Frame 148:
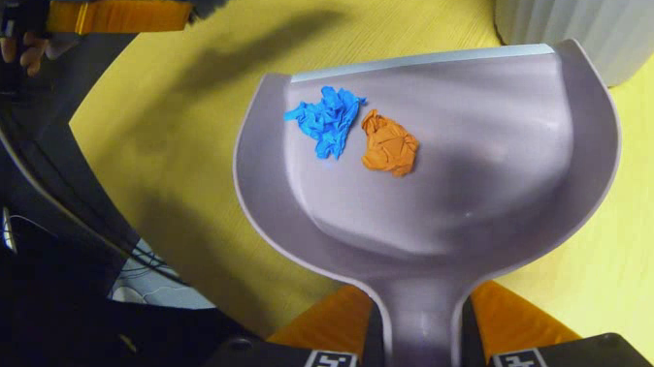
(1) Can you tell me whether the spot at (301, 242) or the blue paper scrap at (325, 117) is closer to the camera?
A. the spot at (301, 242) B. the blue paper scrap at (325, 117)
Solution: A
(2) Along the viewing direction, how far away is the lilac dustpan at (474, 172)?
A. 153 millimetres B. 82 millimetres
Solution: A
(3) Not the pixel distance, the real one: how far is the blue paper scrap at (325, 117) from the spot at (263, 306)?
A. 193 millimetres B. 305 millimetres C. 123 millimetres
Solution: A
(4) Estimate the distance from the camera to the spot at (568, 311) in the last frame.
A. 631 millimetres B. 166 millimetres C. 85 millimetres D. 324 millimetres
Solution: B
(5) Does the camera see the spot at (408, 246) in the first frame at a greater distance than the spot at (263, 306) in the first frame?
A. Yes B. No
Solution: B
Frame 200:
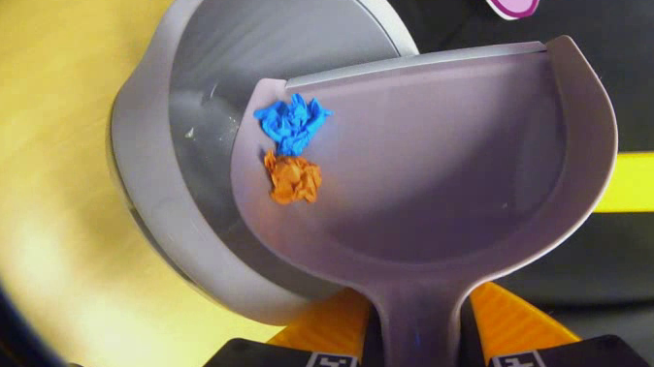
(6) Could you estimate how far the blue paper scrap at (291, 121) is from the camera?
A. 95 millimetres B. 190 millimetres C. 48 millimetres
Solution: B
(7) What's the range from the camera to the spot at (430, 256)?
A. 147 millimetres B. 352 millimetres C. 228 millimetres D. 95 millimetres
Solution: A
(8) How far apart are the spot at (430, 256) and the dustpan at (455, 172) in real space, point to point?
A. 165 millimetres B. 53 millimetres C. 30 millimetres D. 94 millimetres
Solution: B
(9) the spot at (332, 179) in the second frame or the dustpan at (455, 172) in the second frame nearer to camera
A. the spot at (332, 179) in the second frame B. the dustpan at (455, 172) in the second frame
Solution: B
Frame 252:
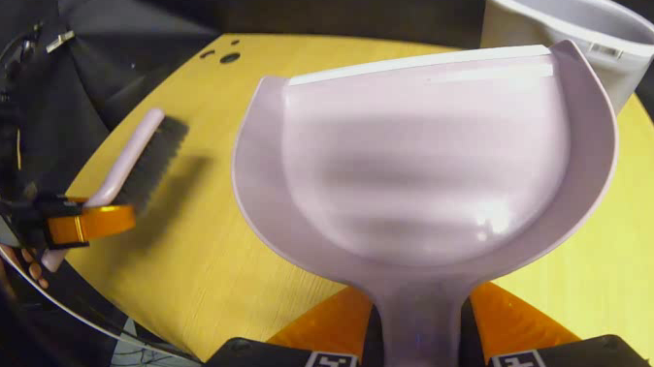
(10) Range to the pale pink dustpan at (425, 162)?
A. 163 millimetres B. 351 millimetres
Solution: A
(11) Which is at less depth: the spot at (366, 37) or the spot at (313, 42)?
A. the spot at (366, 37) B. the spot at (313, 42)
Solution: A
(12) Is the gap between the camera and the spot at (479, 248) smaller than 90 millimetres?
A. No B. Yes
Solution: A
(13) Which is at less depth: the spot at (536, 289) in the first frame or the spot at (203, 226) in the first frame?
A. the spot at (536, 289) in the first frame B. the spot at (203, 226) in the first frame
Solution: A
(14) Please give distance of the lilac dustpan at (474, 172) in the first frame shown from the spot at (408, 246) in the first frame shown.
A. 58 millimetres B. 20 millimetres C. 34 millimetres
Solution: A
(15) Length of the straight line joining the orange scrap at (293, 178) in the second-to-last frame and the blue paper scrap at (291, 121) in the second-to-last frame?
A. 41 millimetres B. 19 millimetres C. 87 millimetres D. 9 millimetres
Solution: A
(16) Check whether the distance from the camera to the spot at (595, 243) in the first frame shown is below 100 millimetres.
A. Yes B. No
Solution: B
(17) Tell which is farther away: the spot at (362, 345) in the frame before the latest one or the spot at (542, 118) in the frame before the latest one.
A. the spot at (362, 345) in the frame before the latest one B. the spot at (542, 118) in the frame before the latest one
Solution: B
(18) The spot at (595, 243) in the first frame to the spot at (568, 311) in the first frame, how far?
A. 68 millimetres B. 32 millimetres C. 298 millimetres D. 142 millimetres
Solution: A
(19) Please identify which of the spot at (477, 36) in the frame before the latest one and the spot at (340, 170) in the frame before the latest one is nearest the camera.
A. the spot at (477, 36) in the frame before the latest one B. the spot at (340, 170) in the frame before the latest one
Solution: B
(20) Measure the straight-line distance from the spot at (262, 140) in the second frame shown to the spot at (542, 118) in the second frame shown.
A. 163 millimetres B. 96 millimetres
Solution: A
